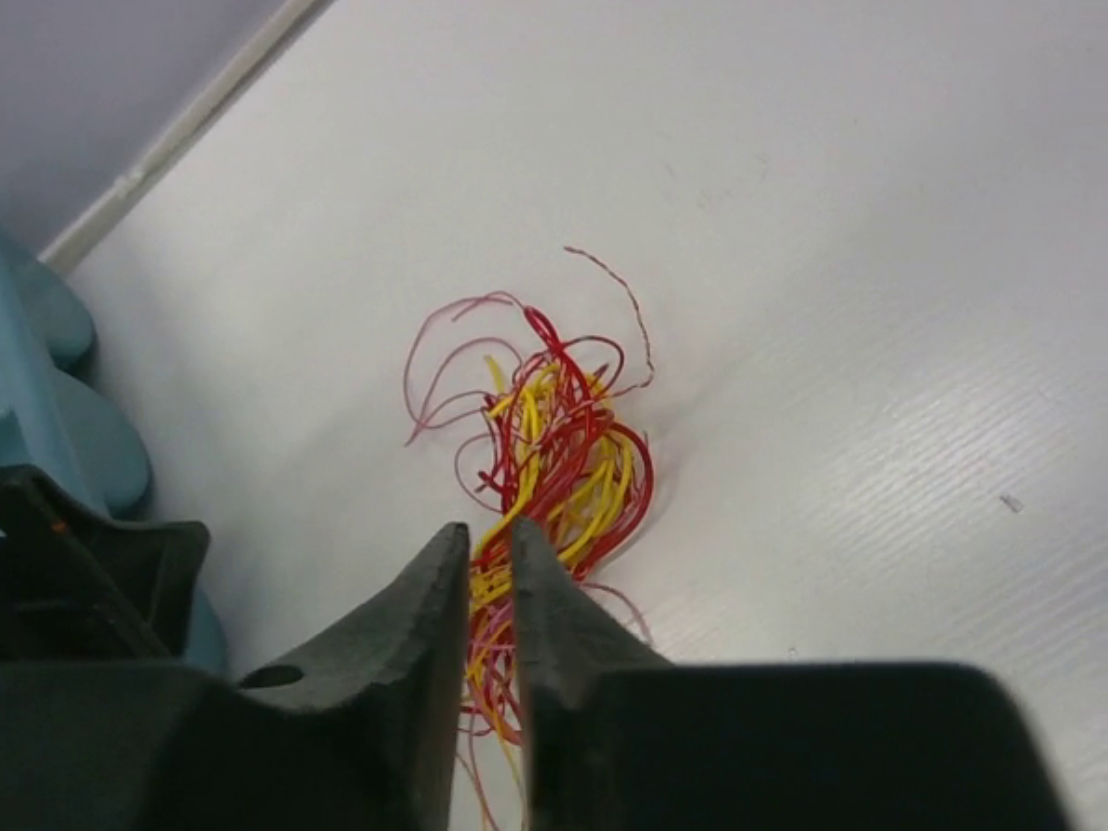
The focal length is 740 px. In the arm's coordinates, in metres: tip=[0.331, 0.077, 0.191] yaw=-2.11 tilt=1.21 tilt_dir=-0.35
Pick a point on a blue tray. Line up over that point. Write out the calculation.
Blue tray: pixel (0, 323)
Spot straight below the gripper: (694, 601)
Offset right in the picture ≈ -0.316 m
Offset up in the picture ≈ 0.146 m
Picture right, in the arm's axes = (cos(yaw), sin(yaw)) = (cos(-2.11), sin(-2.11)) = (-0.513, -0.858)
Picture up, in the arm's axes = (-sin(yaw), cos(yaw)) = (0.858, -0.513)
Move = offset right × picture right + offset up × picture up = -0.316 × (-0.513, -0.858) + 0.146 × (0.858, -0.513) = (0.287, 0.196) m
New position = tip + move = (0.331, 0.077) + (0.287, 0.196) = (0.618, 0.273) m
Length of the move = √(0.287² + 0.196²) = 0.348 m
Lined up before the move (within 0.02 m)? 0.348 ≥ 0.02, so no
